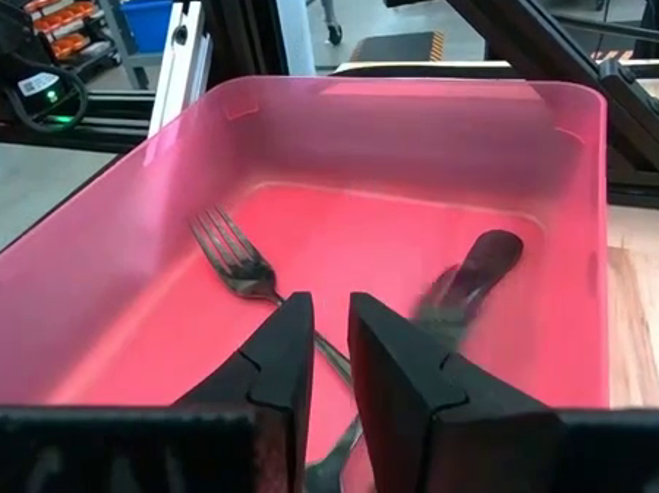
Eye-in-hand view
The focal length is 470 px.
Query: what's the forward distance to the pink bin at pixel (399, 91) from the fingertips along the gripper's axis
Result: about 14.1cm
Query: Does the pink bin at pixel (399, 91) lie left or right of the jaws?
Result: right
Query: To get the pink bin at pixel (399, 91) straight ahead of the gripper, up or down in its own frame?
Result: up
